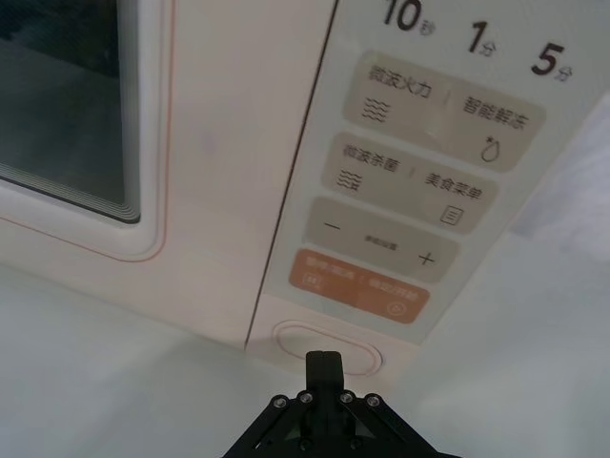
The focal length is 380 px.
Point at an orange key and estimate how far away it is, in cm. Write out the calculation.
Pixel: (361, 287)
Opposite edges: (293, 265), (420, 309)
Size in pixels = √((420 − 293)² + (309 − 265)²) = 134 px
Actual size ≈ 5.8 cm
Depth = focal length × actual size / size in pixels = 380 × 5.8 / 134 = 16.4 cm
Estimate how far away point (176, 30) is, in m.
0.12
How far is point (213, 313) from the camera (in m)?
0.20
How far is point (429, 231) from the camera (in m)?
0.14
